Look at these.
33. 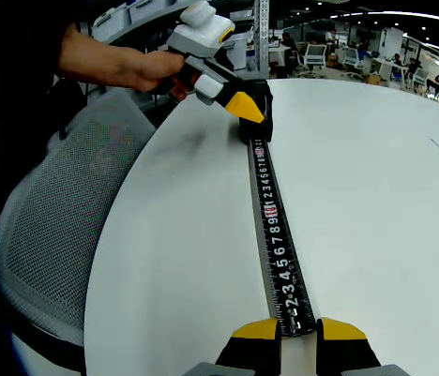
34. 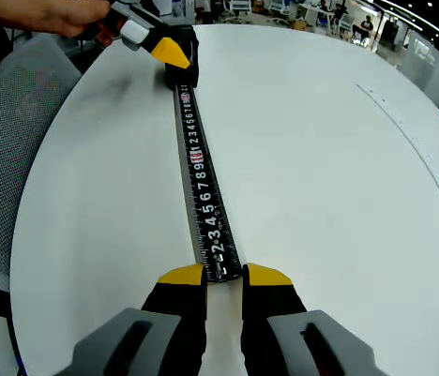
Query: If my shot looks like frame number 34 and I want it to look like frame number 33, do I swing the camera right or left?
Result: left
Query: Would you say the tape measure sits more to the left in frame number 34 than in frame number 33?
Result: yes
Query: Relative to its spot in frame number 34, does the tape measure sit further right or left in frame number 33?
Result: right
